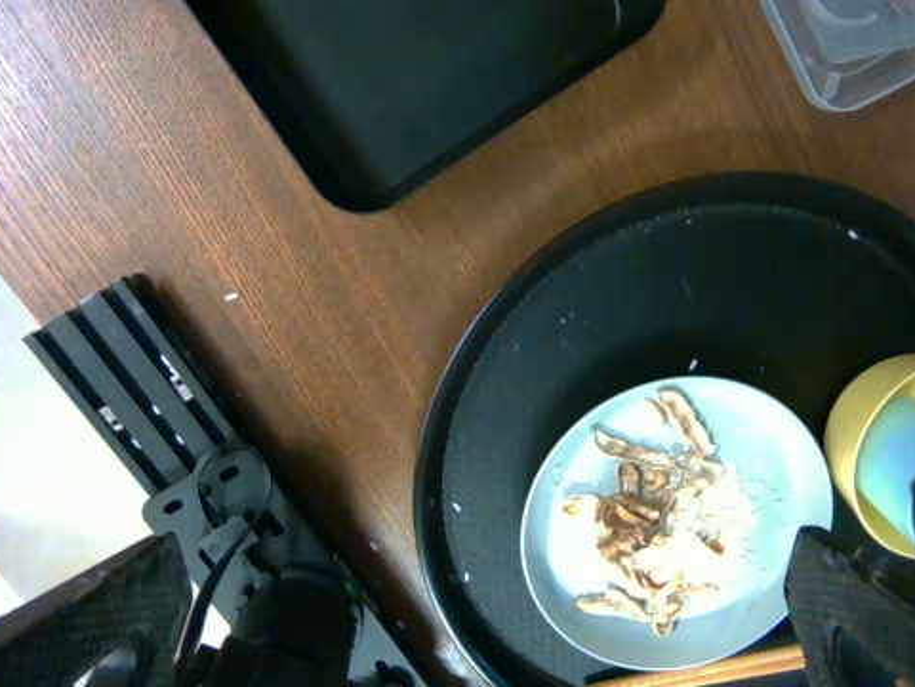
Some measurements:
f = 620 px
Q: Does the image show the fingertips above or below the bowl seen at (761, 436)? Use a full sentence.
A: The fingertips appear below the bowl seen at (761, 436) in the image.
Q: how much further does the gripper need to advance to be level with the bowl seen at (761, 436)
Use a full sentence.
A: The along-axis distance from the fingertips to the bowl seen at (761, 436) works out to 236 mm.
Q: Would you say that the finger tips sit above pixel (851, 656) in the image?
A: Yes.
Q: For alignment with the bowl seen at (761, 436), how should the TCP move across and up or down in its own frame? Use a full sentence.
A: To center the bowl seen at (761, 436) on the tool axis, the gripper moves 159 mm right and 137 mm down.
